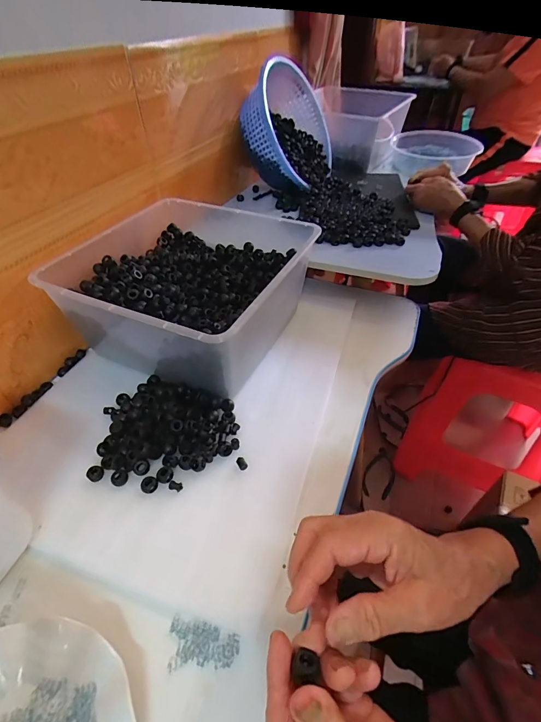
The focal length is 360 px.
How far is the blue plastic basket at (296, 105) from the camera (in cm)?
86.2
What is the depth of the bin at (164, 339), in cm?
54.8
